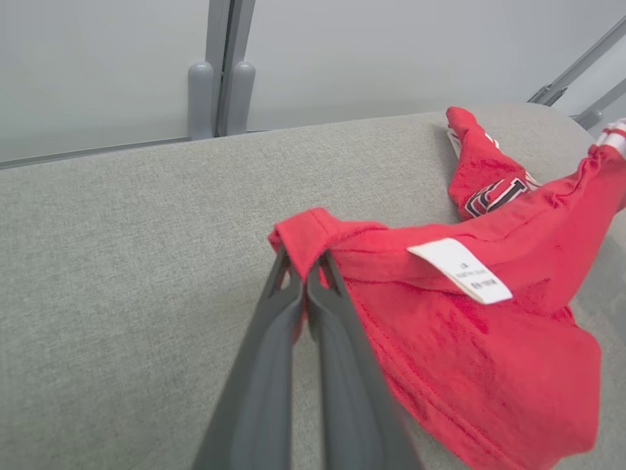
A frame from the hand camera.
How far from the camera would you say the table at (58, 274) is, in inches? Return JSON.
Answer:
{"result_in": 7.4}
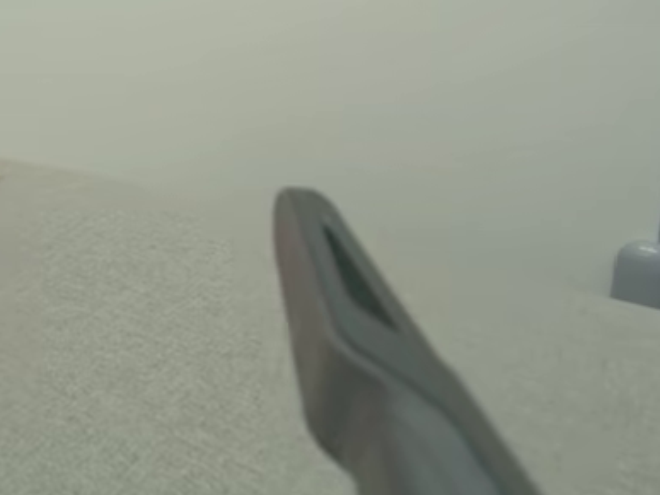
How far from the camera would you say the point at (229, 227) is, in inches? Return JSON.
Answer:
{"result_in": 19.5}
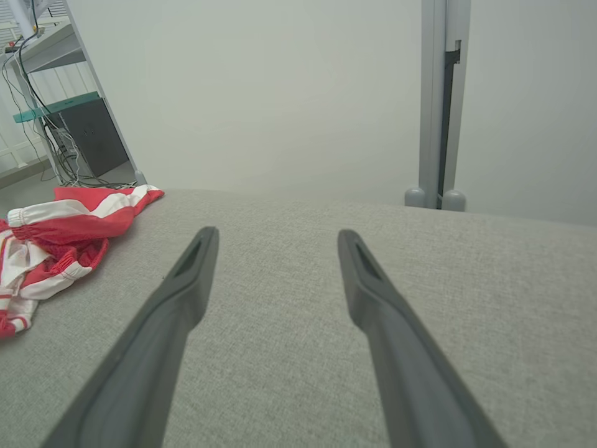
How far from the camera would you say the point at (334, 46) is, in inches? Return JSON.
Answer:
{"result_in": 22.8}
